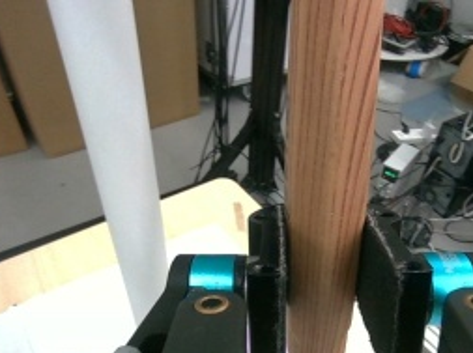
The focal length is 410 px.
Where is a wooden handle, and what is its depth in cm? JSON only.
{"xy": [335, 42], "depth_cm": 7.4}
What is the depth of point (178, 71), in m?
1.806
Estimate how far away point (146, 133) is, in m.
0.114
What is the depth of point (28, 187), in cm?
148.6
